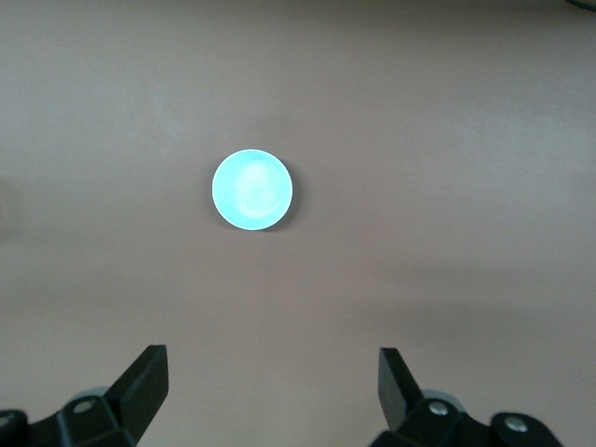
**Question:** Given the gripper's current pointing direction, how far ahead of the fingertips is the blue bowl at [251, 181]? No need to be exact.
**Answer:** 42 cm

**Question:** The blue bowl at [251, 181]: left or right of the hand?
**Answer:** Left

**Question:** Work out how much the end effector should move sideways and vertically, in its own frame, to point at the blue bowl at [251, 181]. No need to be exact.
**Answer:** 6 cm to the left; 8 cm up

